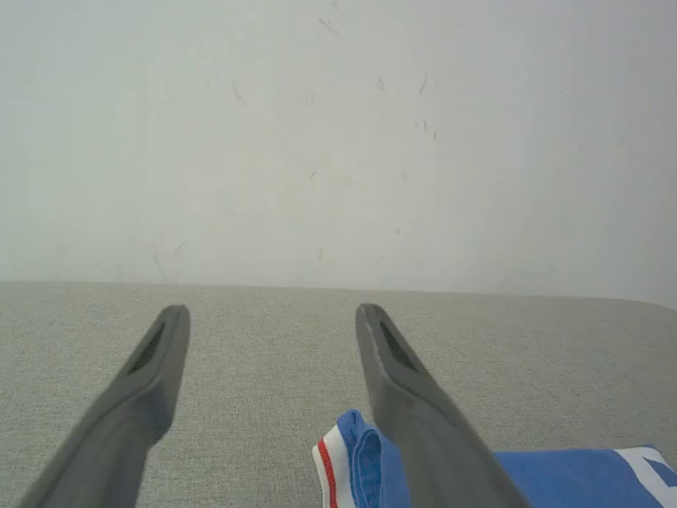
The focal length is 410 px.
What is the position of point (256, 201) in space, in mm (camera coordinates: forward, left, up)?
(612, 123, 78)

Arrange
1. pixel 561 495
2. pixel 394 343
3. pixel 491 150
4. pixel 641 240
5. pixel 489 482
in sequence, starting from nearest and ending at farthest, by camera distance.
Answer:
pixel 489 482, pixel 394 343, pixel 561 495, pixel 491 150, pixel 641 240

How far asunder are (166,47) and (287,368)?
425 mm

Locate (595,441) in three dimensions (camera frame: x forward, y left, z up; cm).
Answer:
(32.2, -18.8, -13.8)

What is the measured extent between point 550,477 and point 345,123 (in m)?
0.477

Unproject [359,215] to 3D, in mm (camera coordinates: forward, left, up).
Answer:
(660, -31, 61)

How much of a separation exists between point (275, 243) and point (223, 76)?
252 millimetres

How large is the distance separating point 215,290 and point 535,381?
33.6 cm

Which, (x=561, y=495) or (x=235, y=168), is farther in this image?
(x=235, y=168)

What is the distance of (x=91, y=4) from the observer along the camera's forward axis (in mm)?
458

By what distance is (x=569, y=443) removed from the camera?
0.317 meters

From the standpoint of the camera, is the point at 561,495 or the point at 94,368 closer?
the point at 561,495

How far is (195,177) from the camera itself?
1.887 feet

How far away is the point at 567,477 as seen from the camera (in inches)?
10.14

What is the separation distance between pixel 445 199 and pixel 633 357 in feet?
1.090

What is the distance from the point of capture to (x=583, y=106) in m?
0.668

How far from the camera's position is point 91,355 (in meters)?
0.333

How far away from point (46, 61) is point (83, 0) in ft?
0.288

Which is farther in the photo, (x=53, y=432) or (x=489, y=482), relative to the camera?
(x=53, y=432)

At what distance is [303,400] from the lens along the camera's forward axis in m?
0.316

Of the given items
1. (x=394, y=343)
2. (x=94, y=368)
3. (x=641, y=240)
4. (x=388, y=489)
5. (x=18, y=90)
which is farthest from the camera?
(x=641, y=240)

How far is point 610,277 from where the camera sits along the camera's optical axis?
0.835 metres

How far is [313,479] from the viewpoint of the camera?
0.832 feet
